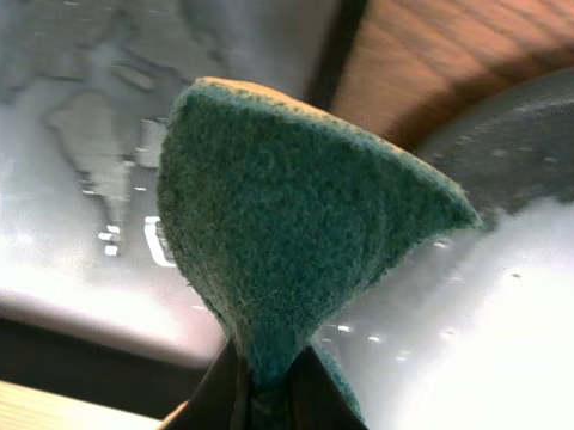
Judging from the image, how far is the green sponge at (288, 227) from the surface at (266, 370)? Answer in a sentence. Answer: A straight line from the green sponge at (288, 227) to the surface at (266, 370) would be 2.9 cm long.
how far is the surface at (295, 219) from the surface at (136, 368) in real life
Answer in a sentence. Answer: The 3D distance between the surface at (136, 368) and the surface at (295, 219) comes to 22.6 cm.
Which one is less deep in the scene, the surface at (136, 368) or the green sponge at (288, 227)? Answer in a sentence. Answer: Weighing the surface at (136, 368) against the green sponge at (288, 227) for camera distance, the nearer is the green sponge at (288, 227).
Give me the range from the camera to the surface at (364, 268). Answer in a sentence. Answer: The photo places the surface at (364, 268) at a depth of 8.0 cm.
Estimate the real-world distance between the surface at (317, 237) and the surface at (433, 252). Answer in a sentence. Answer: The segment joining the surface at (317, 237) and the surface at (433, 252) has a length of 18.8 cm.
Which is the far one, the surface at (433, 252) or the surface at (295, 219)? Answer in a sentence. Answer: Depth comparison of the surface at (433, 252) and the surface at (295, 219): the farther is the surface at (433, 252).
